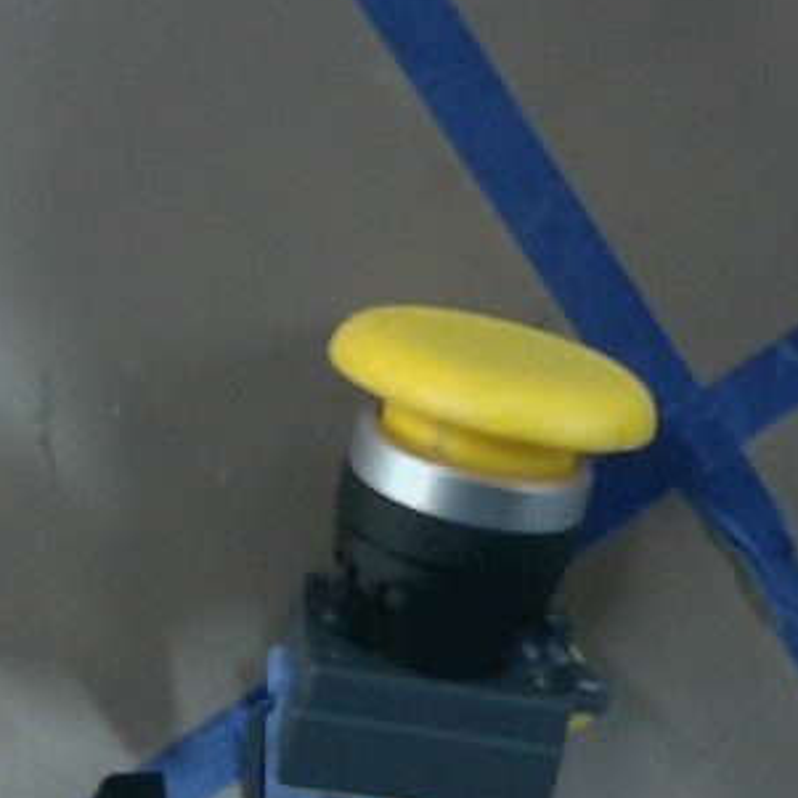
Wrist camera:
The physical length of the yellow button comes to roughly 38 mm.
